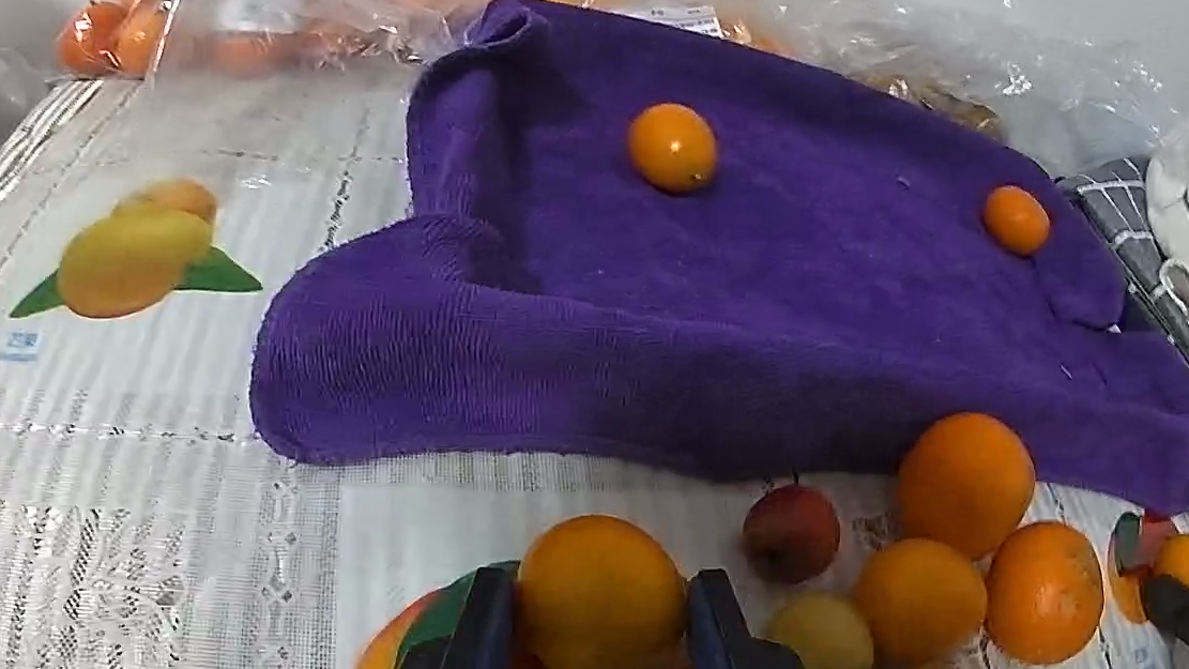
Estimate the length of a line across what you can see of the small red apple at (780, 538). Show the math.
True span ≈ 2.4 cm
Opposite edges: (744, 555), (837, 514)
Span in the image = √((837 − 744)² + (555 − 514)²) = 102 px
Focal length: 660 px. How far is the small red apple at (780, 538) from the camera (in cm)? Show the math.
Distance = focal length × true span ÷ span in the image = 660 × 2.4 ÷ 102 = 15.5 cm
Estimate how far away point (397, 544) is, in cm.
13.9
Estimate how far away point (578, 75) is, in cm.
26.8
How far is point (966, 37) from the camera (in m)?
0.300
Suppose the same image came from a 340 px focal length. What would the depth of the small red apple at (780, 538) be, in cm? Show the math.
Distance = focal length × true span ÷ span in the image = 340 × 2.4 ÷ 102 = 8.0 cm
